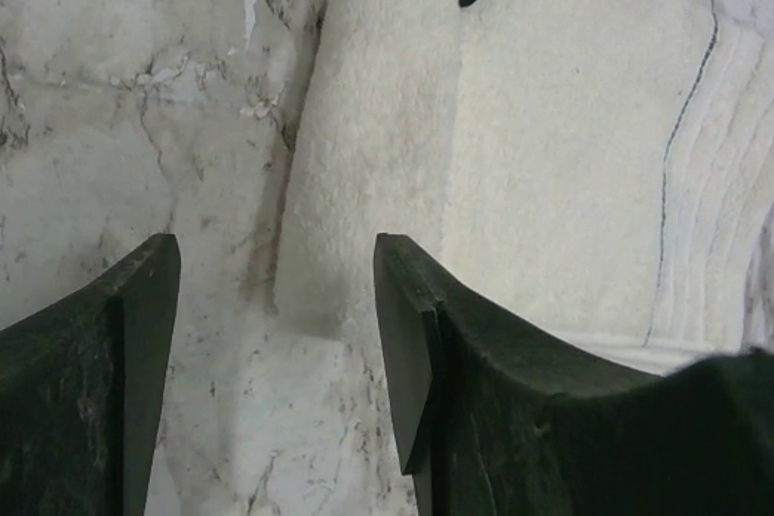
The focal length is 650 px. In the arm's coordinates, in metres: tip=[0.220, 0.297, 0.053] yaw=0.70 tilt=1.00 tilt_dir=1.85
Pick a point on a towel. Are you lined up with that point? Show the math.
Towel: at (562, 128)
Spot straight below the gripper: (204, 230)
Gap right in the picture ≈ 0.139 m
Gap up in the picture ≈ 0.031 m
Picture right, in the arm's axes = (cos(yaw), sin(yaw)) = (cos(0.70), sin(0.70)) = (0.765, 0.644)
Picture up, in the arm's axes = (-sin(yaw), cos(yaw)) = (-0.644, 0.765)
Move = gap right × picture right + gap up × picture up = 0.139 × (0.765, 0.644) + 0.031 × (-0.644, 0.765) = (0.086, 0.113) m
Target = tip + move = (0.220, 0.297) + (0.086, 0.113) = (0.306, 0.410) m
Length of the move = √(0.086² + 0.113²) = 0.142 m
Lined up (within 0.02 m)? 0.142 ≥ 0.02, so no
